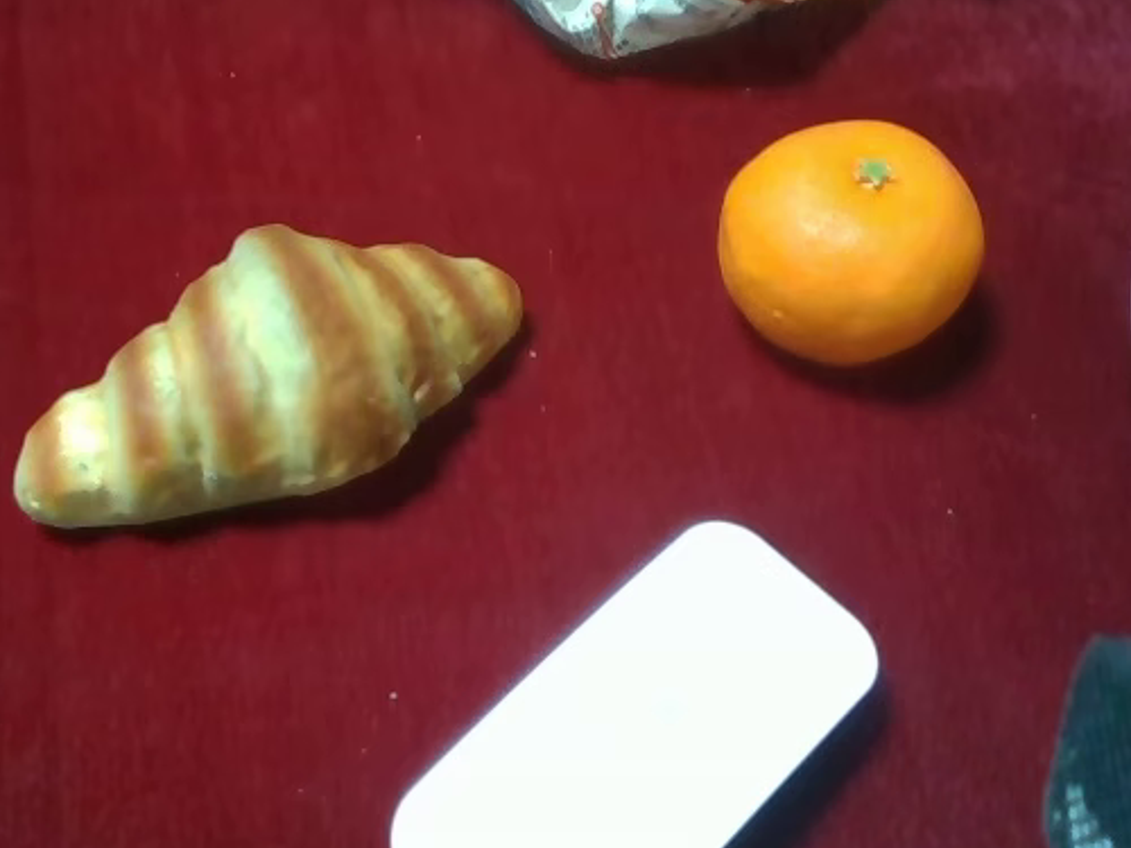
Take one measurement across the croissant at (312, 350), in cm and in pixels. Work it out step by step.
Actual size ≈ 11.9 cm
Opposite edges: (120, 523), (426, 248)
Size in the image = √((426 − 120)² + (523 − 248)²) = 411 px
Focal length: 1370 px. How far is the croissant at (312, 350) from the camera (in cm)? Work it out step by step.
Distance from the camera = focal length × actual size ÷ size in the image = 1370 × 11.9 ÷ 411 = 39.7 cm
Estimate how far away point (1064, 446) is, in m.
0.412
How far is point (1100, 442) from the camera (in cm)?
41.3
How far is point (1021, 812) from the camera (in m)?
0.354
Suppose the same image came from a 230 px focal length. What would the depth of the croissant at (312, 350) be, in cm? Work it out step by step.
Distance from the camera = focal length × actual size ÷ size in the image = 230 × 11.9 ÷ 411 = 6.7 cm
